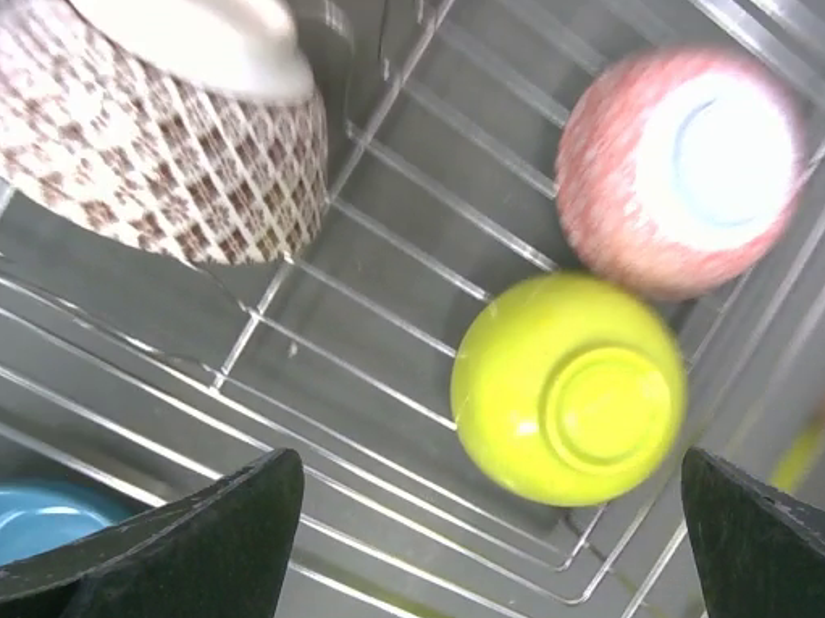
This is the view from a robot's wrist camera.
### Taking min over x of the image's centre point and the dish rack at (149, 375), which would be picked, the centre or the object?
The object.

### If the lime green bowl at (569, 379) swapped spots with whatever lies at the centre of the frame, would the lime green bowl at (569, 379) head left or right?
Left.

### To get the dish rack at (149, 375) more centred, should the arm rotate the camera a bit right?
No.

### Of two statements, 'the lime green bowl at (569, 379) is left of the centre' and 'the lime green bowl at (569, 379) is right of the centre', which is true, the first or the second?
The second.

